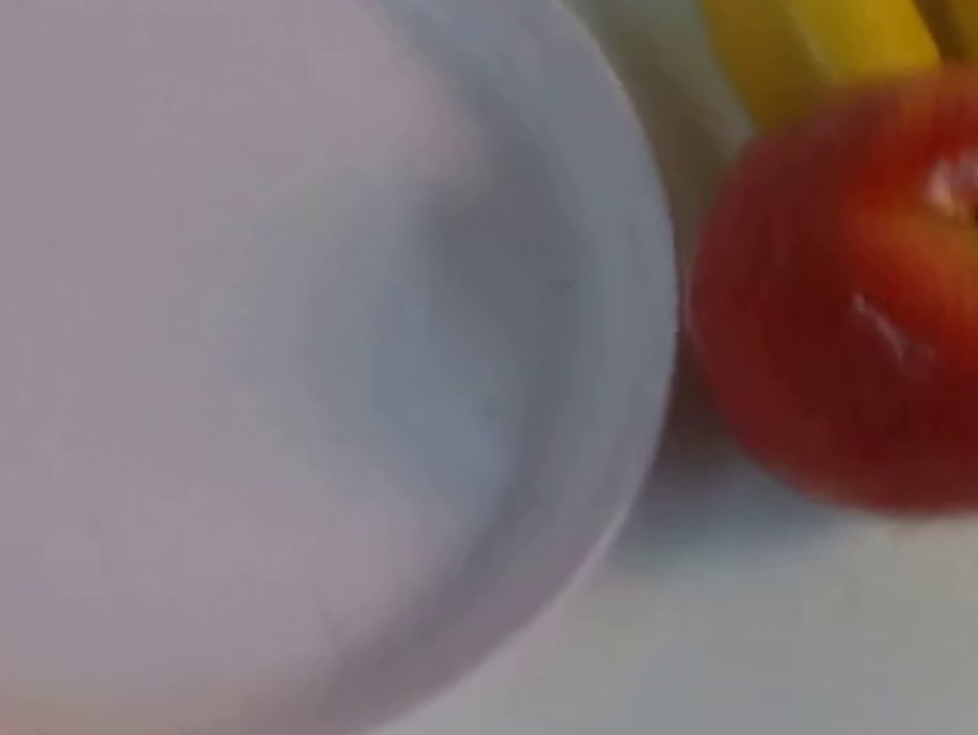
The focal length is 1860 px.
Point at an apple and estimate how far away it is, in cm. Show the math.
Position in the image: (939, 278)
Endpoints: (936, 72), (936, 512)
Size in the image = 512 - 72 = 440 px
Physical size ≈ 6.9 cm
Depth = focal length × physical size / size in the image = 1860 × 6.9 / 440 = 29.2 cm
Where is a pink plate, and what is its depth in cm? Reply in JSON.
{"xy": [146, 330], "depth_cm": 31.0}
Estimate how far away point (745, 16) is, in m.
0.35
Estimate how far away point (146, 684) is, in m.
0.29
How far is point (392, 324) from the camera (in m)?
0.32
